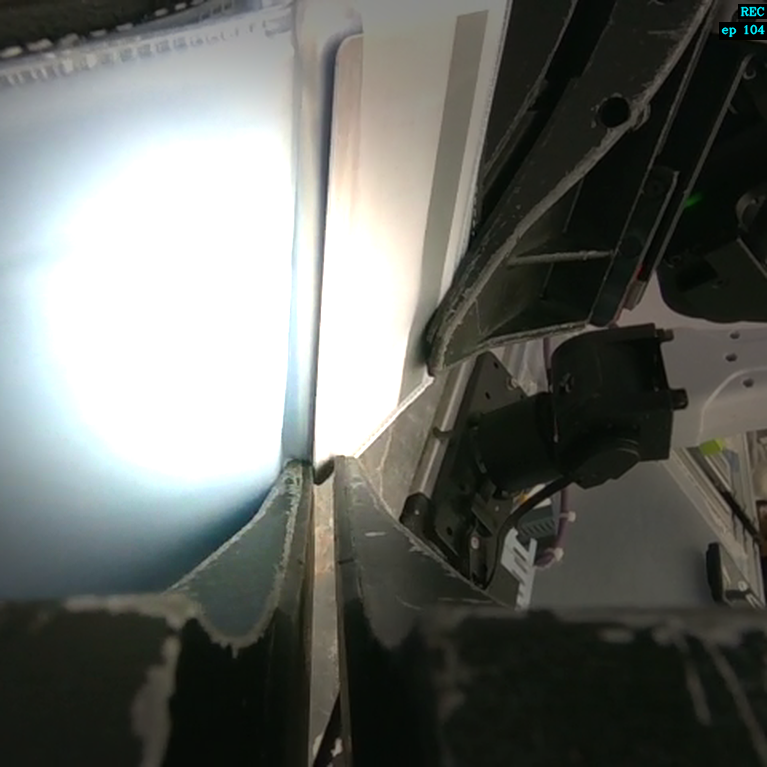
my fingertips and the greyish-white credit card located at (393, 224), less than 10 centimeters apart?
Yes.
